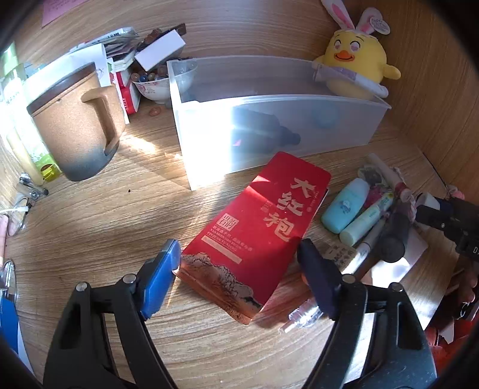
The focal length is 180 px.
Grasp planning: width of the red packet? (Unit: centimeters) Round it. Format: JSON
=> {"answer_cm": 5}
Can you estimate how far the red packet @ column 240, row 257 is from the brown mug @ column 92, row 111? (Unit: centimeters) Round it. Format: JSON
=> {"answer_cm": 18}
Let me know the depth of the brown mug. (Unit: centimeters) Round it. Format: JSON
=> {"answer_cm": 12}
